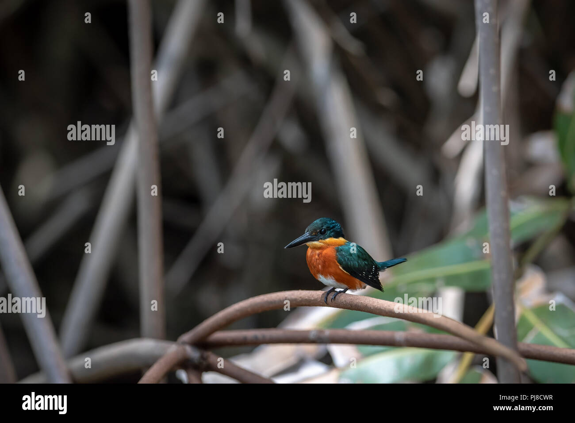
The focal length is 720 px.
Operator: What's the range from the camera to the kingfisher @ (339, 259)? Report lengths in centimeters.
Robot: Estimated at 64.3 centimeters.
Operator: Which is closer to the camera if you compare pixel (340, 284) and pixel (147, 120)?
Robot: That would be pixel (340, 284).
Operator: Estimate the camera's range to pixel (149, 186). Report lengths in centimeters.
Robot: 79.7 centimeters from the camera.
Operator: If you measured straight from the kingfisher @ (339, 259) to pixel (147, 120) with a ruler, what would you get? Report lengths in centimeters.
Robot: I'd say 29.2 centimeters.
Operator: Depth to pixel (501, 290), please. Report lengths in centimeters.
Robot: Approximately 66.7 centimeters.
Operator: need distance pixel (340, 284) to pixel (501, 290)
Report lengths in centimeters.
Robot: Roughly 15.3 centimeters.
